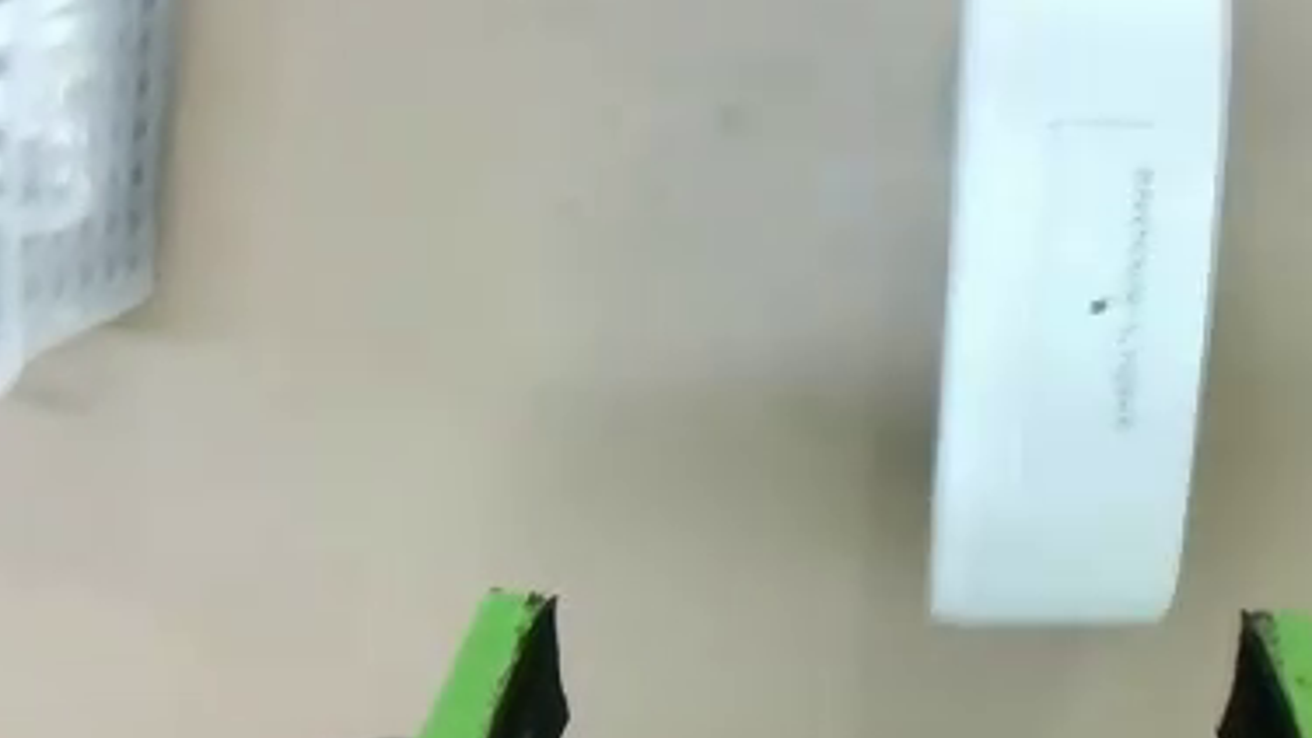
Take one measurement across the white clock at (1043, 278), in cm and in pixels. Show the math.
Real size: about 5.1 cm
Edges: (950, 274), (1216, 287)
Apparent size = sqrt((1216 - 950)^2 + (287 - 274)^2) = 266 px
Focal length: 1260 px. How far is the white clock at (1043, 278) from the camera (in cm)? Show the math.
Depth = focal length * real size / apparent size = 1260 * 5.1 / 266 = 24.2 cm
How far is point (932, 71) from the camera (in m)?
0.29
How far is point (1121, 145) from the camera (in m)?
0.23
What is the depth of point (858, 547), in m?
0.31
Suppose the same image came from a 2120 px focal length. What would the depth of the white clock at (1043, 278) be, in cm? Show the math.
Depth = focal length * real size / apparent size = 2120 * 5.1 / 266 = 40.6 cm
